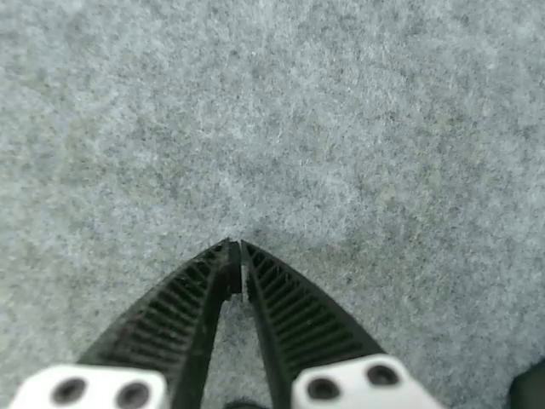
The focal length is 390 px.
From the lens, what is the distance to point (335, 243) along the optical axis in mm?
154

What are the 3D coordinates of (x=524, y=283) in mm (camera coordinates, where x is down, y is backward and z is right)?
(35, -162, 108)

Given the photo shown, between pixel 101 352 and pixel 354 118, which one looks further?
pixel 354 118

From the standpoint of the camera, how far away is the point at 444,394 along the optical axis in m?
0.16

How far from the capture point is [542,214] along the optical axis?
163mm

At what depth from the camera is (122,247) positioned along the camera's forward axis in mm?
144

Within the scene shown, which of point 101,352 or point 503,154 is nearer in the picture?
point 101,352

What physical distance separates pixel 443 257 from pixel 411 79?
0.241ft

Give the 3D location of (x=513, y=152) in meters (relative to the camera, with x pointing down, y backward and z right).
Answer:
(-0.020, -0.162, 0.102)

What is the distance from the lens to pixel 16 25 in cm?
13.9

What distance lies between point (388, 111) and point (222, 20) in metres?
0.07

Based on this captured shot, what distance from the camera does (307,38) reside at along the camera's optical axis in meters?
0.15

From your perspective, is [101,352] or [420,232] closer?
[101,352]

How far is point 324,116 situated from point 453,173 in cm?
5.8

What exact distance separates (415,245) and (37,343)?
0.486 feet

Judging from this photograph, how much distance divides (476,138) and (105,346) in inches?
6.06

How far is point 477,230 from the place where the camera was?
0.525 feet

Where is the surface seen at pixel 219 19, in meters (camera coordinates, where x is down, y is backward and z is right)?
(-0.069, -0.148, -0.018)

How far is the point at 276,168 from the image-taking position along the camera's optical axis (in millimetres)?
151

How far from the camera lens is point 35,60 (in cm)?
14.0

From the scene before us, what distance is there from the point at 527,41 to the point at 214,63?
5.17 inches
